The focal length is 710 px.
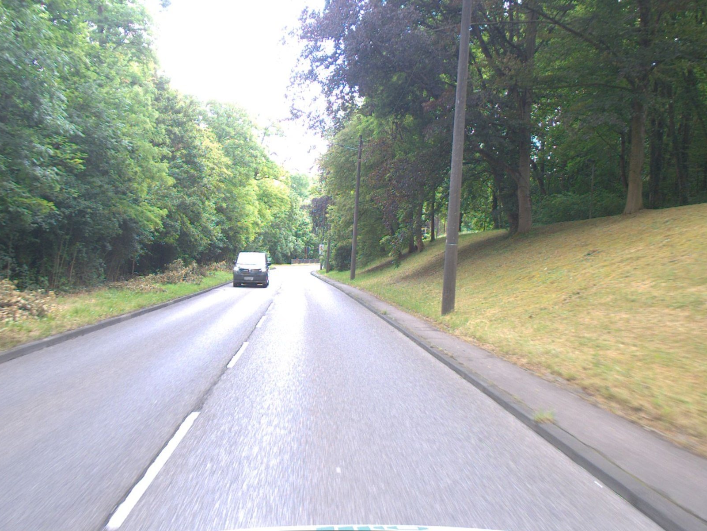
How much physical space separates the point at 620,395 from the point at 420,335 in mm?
6968

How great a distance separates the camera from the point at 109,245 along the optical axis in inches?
1041

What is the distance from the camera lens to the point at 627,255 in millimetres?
17955

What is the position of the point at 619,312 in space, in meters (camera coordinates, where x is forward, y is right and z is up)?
(13.06, 4.81, -0.80)

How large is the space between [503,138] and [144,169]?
57.9 feet

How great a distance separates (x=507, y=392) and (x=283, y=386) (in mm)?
2633

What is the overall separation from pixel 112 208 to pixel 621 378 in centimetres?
2030

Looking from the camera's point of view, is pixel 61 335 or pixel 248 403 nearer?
pixel 248 403

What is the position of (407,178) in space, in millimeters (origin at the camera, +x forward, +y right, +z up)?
(33343, 2520, 3891)

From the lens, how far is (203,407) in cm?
731

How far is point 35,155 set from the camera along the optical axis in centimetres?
1950

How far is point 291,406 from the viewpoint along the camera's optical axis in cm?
754

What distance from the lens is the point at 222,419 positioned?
6.81 meters

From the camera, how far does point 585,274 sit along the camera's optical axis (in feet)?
58.5

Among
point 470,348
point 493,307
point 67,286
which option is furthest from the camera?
point 67,286

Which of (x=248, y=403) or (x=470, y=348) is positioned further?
(x=470, y=348)

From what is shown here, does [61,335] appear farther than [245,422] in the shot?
Yes

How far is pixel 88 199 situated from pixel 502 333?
1447 centimetres

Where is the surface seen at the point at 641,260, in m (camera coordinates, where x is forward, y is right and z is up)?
(16.90, 6.75, 0.10)

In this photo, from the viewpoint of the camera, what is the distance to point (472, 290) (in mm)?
23042

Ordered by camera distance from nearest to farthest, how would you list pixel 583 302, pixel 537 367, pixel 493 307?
pixel 537 367 → pixel 583 302 → pixel 493 307

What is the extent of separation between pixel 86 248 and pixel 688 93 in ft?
95.3

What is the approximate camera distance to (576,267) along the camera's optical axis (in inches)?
762
